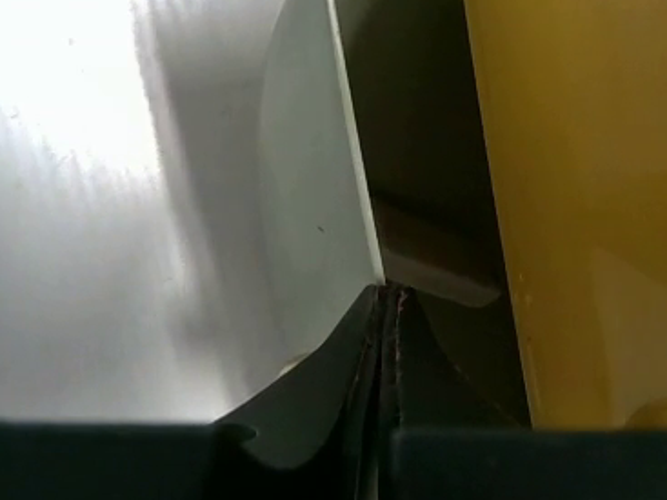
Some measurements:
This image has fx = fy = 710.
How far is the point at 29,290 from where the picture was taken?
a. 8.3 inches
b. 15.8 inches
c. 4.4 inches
a

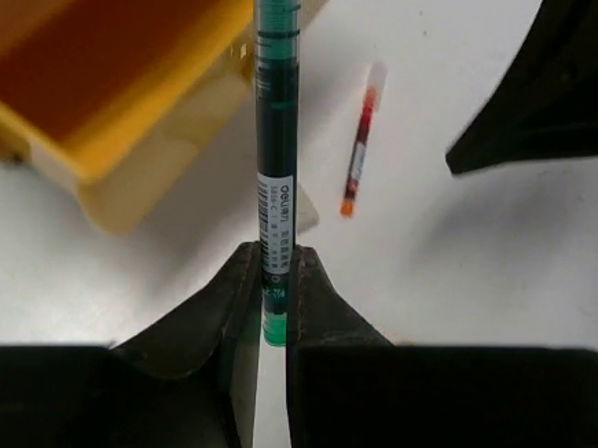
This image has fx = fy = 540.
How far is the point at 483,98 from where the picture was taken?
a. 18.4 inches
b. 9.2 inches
a

